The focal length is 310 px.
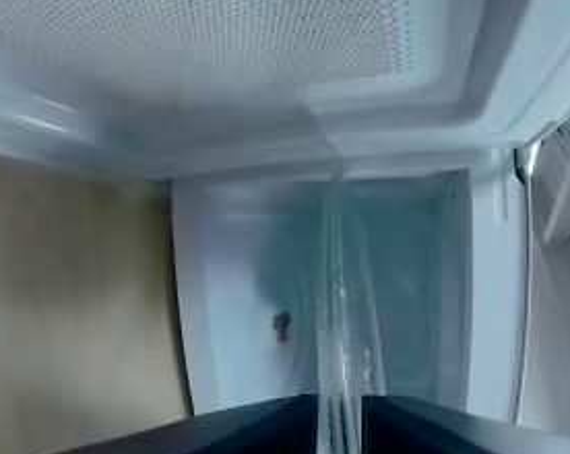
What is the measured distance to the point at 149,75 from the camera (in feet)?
0.34

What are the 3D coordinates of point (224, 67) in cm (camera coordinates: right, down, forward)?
(-2.1, -5.3, 9.9)

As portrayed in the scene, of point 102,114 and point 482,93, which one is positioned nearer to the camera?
point 482,93

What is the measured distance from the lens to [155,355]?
230 mm

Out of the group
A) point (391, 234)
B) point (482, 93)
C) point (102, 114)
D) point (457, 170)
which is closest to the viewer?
point (482, 93)

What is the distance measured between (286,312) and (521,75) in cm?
33.0

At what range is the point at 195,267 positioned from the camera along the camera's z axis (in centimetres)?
23.0

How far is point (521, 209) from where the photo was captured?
0.14m

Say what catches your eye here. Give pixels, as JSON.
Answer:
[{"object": "clear glass turntable plate", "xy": [350, 380]}]

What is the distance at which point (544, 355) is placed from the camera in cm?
217.2

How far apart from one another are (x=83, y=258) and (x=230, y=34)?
0.17 meters

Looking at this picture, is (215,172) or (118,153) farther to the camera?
(215,172)

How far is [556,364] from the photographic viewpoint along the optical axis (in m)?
2.07

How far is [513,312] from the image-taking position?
144 mm

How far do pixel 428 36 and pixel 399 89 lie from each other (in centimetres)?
3.0

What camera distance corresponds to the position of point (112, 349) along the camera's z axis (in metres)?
0.20

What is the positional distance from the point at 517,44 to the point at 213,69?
92mm

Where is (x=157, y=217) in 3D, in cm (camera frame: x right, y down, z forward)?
(-10.1, -0.8, 24.8)
